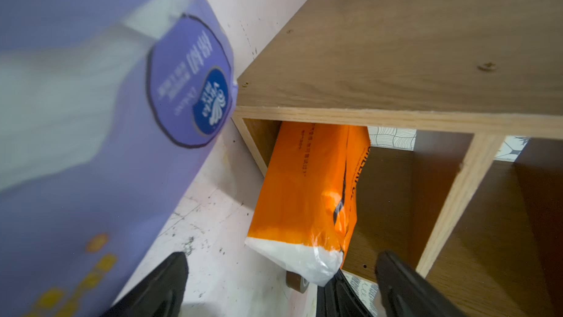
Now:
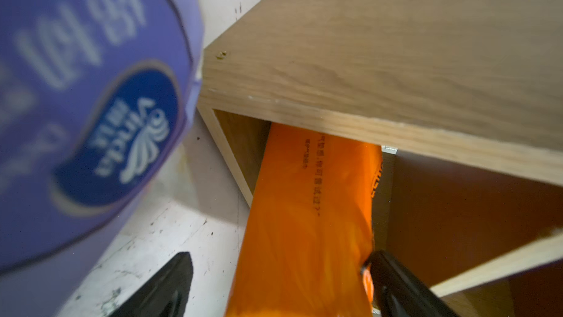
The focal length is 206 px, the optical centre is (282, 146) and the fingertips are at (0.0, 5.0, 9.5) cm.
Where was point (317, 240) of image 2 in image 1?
[302, 190]
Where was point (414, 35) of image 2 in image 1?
[368, 53]
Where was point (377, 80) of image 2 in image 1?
[338, 87]
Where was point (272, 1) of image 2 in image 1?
[278, 41]
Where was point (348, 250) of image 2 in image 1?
[321, 195]
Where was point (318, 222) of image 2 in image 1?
[304, 180]
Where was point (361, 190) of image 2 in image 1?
[335, 159]
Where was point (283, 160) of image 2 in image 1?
[287, 145]
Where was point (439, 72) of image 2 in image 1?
[375, 76]
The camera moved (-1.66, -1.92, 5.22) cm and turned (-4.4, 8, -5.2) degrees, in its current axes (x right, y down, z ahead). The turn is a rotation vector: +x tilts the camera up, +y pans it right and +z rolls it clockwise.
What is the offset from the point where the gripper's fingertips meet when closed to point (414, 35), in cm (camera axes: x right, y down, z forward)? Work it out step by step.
In image 1: (368, 53)
Lens distortion: small
With the camera's turn undone = (368, 53) rotated by (4.4, -8, 5.2) degrees = (347, 45)
Shift in x = 347 - 414 = -67 px
Pixels from centre = 347 - 282 = 65 px
Depth = (focal length × move right - pixels from centre × move ahead) / shift = (206 × (-1.66) - 65 × 5.22) / (-67) = (-341.96 - 339.3) / (-67) = -681.26 / (-67) = 10.2 cm
Right of the camera ≈ 6.6 cm
Down from the camera ≈ -5.1 cm
Offset = (right, down, depth) - fingertips = (6.6, -5.1, 10.2) - (0.0, 5.0, 9.5) = (6.6, -10.1, 0.7) cm
Between the fingers? no
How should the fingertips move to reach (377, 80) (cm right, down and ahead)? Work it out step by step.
In image 1: (338, 87)
Lens distortion: small
With the camera's turn undone = (338, 87) rotated by (4.4, -8, 5.2) degrees = (315, 76)
Shift in x = 315 - 377 = -62 px
Pixels from centre = 315 - 282 = 33 px
Depth = (focal length × move right - pixels from centre × move ahead) / shift = (206 × (-1.66) - 33 × 5.22) / (-62) = (-341.96 - 172.26) / (-62) = -514.22 / (-62) = 8.3 cm
Right of the camera ≈ 3.8 cm
Down from the camera ≈ -2.5 cm
Offset = (right, down, depth) - fingertips = (3.8, -2.5, 8.3) - (0.0, 5.0, 9.5) = (3.8, -7.5, -1.2) cm
Between the fingers? no
